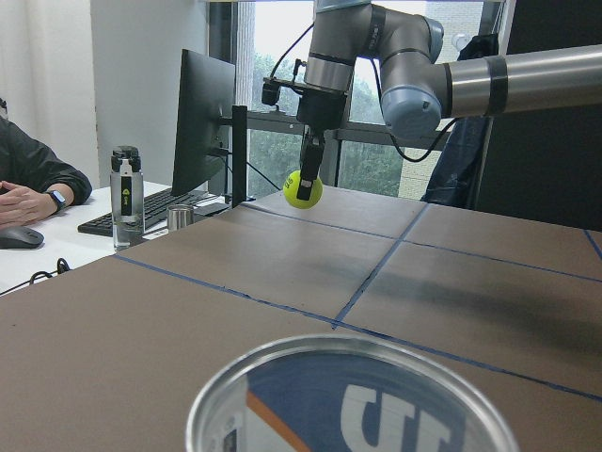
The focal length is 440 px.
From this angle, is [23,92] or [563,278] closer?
[563,278]

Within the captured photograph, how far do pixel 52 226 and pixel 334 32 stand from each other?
91.1 cm

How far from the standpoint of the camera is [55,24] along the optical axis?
2119 millimetres

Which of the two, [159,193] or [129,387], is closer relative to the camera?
[129,387]

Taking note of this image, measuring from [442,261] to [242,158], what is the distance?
647mm

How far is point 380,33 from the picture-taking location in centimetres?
61.7

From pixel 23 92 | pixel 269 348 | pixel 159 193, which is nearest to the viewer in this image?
pixel 269 348

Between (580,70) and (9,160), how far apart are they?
1426 mm

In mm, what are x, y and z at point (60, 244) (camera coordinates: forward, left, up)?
(1030, 567, -37)

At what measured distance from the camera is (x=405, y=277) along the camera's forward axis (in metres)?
0.737

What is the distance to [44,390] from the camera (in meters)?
0.408

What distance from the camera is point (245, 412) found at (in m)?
0.402

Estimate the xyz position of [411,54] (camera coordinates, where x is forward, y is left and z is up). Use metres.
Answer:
(0.597, -0.150, 0.238)

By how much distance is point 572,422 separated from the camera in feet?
1.388

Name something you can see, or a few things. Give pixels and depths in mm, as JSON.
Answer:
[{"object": "tennis ball", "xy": [293, 190], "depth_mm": 727}, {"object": "monitor", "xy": [203, 117], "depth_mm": 1081}]

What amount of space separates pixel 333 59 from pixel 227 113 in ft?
2.379

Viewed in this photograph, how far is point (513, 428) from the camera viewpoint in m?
0.408

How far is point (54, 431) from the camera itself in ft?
1.186
